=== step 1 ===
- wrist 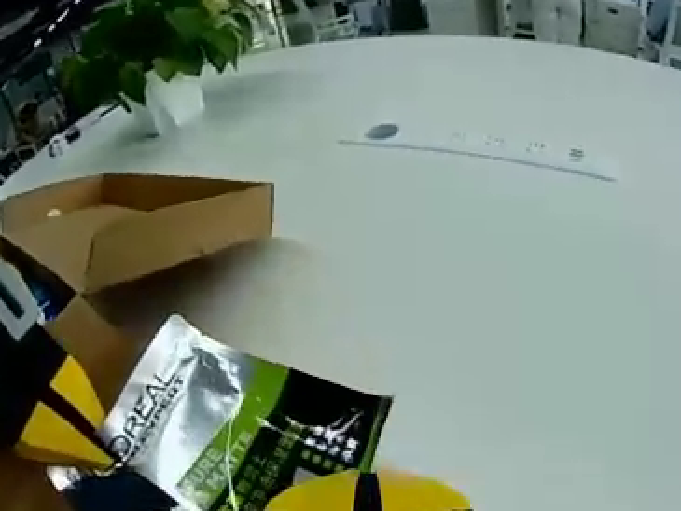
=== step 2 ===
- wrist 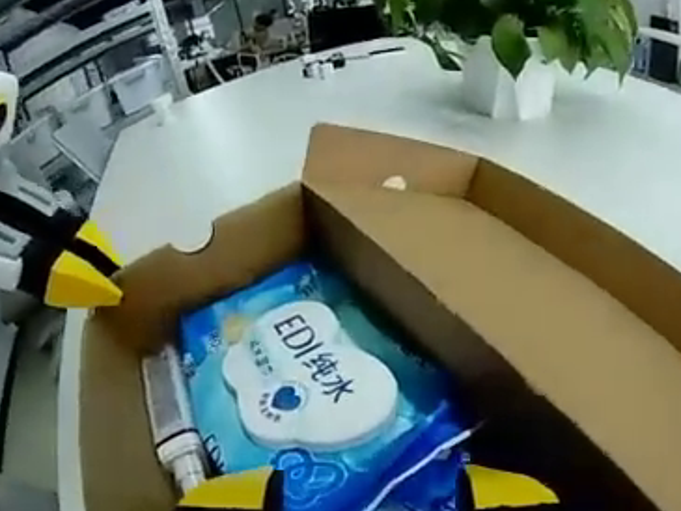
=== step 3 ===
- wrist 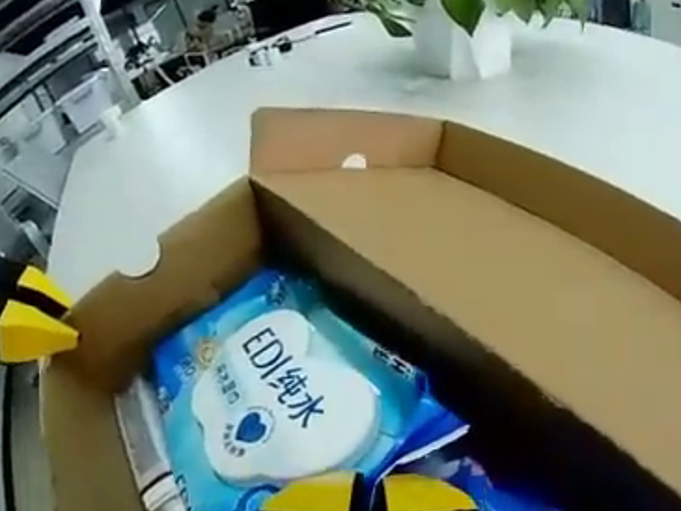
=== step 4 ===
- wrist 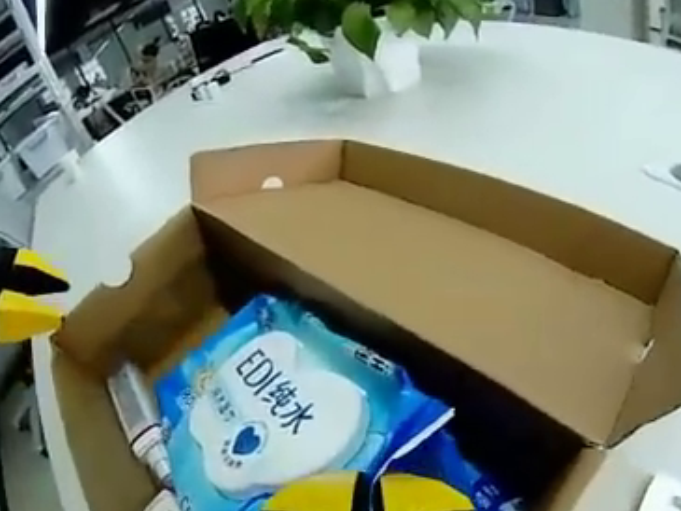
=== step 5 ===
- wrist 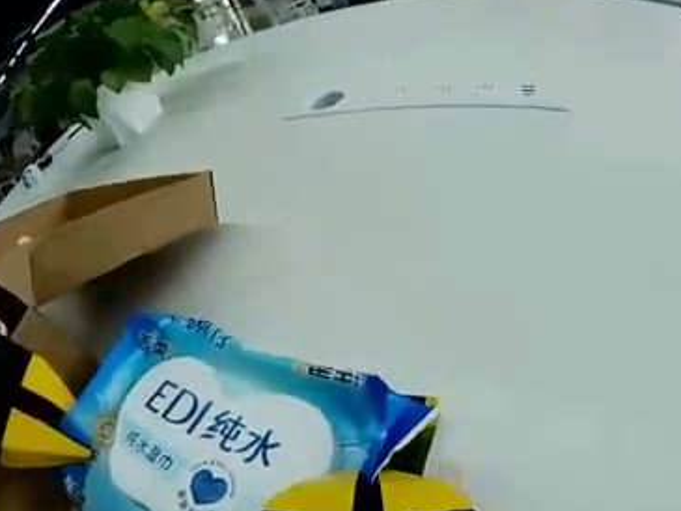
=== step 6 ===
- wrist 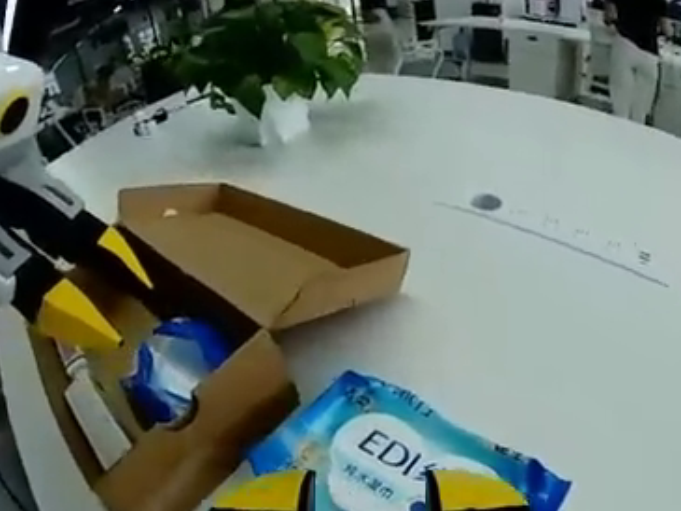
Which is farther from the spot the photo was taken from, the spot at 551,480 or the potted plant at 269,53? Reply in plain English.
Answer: The potted plant at 269,53 is the more distant one.
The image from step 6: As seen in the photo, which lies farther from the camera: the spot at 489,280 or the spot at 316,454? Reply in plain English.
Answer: The spot at 489,280 sits farther back.
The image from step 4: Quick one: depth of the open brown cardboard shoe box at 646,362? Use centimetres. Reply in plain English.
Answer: Around 11.8 cm.
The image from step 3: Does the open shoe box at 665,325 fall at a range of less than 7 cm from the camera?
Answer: Nope.
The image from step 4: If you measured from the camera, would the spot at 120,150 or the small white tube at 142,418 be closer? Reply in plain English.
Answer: I'd say the small white tube at 142,418.
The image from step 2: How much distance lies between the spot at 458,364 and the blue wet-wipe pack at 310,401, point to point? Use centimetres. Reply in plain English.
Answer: About 7.0 cm apart.
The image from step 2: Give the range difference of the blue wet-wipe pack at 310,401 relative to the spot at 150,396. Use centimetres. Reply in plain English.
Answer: Close to -3.8 cm.
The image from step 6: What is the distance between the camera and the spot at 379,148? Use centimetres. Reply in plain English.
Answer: About 65.5 cm.
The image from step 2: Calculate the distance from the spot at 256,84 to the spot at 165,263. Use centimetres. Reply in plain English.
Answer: About 106.9 cm, straight-line.
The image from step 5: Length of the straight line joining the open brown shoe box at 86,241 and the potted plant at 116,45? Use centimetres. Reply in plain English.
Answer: approx 51.2 cm
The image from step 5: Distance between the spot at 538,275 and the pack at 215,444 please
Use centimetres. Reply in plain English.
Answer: Best guess: 17.1 cm.
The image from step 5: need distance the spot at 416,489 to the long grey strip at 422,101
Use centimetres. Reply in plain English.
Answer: About 33.8 cm.
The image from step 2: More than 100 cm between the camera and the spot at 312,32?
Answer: Yep.
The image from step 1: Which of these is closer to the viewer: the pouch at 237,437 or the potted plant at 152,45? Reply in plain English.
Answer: Should be the pouch.
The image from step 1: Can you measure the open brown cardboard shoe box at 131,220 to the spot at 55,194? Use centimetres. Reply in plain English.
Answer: Around 31.3 cm.
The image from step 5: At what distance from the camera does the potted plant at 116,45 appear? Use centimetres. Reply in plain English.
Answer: Around 50.1 cm.
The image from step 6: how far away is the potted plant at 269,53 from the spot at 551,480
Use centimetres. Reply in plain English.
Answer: Around 68.7 cm.
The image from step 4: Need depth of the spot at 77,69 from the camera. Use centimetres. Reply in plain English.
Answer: 473.1 cm, roughly.
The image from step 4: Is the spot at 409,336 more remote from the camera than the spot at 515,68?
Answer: Nope.
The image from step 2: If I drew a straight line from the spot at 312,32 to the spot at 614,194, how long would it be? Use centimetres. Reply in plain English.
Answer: About 272.0 cm apart.
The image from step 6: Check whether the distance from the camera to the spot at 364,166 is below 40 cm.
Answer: Nope.
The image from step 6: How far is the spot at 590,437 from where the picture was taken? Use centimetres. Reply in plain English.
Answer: Maybe 22.0 cm.
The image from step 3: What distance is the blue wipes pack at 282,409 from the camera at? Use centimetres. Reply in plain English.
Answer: The blue wipes pack at 282,409 sits about 14.6 cm away.
